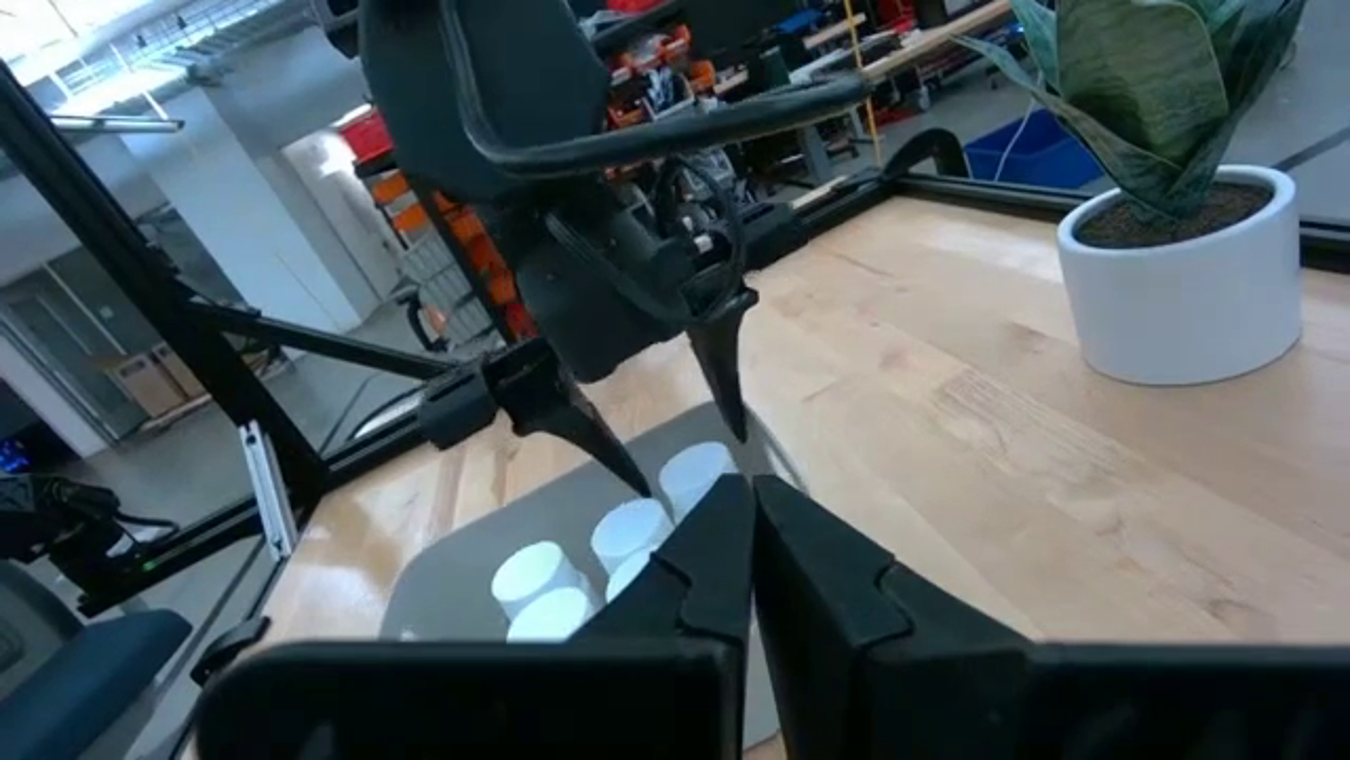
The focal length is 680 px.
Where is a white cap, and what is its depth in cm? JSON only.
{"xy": [701, 454], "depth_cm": 32.5}
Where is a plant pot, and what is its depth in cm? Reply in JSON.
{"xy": [1188, 317], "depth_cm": 30.9}
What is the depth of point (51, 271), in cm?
449.9
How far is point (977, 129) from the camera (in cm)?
332.6
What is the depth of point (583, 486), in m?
0.34
